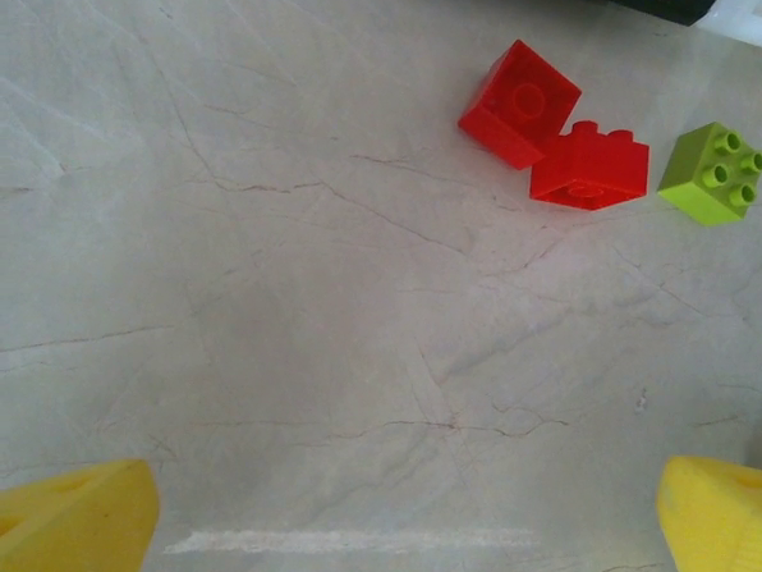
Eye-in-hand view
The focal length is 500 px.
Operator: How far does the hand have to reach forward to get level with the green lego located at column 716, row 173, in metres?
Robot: 0.142
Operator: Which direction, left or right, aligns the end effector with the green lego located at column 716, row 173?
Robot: right
